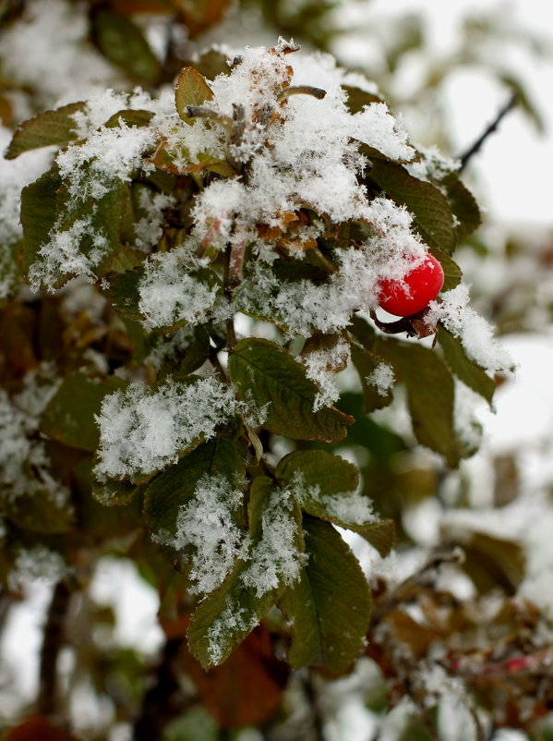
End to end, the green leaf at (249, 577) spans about 4.2cm.
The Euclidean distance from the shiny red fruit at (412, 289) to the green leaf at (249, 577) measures 7.4cm.
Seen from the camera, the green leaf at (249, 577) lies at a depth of 24.5cm.
